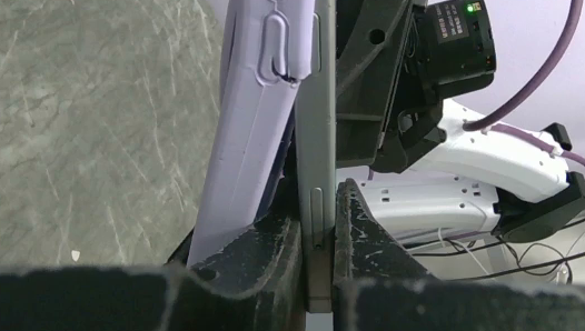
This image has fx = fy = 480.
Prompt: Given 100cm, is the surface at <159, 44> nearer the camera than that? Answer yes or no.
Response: Yes.

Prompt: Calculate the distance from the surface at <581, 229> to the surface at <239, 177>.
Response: About 83cm.

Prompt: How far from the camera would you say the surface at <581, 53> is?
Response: About 68cm.

